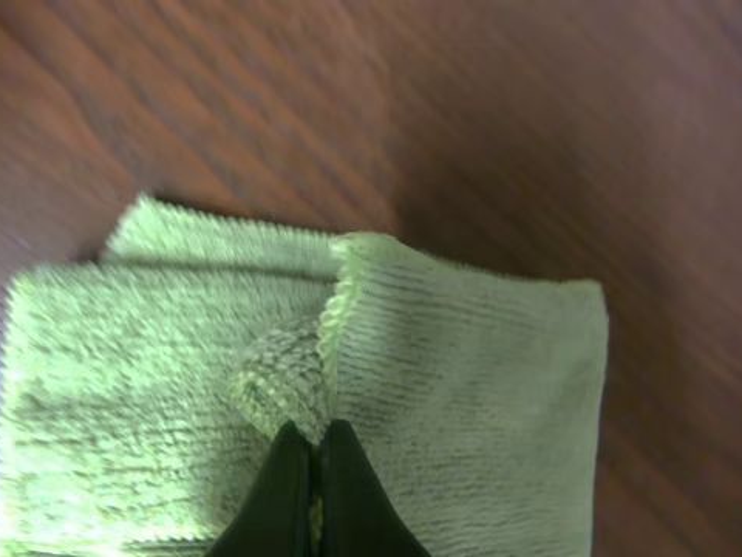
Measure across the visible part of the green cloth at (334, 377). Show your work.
Real span ≈ 19.6 cm
Opposite edges: (4, 376), (602, 378)
Span in the image = √((602 − 4)² + (378 − 376)²) = 598 px
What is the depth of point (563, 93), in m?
0.194
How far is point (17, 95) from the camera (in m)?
0.151
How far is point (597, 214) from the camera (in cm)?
19.2
